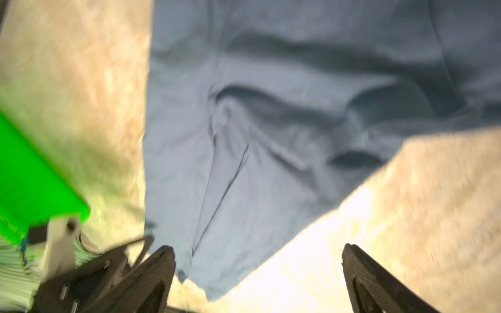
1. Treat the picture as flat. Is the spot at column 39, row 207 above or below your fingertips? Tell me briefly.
The spot at column 39, row 207 appears above the fingertips in the picture.
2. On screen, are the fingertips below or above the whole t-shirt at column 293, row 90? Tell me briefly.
The fingertips appear below the whole t-shirt at column 293, row 90 in the image.
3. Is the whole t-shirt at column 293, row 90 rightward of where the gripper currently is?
Yes
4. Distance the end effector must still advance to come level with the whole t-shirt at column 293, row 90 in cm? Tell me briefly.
About 10.0 cm.
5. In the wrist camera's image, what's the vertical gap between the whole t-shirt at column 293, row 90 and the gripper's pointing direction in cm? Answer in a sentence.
Nudge it 6.6 cm up.
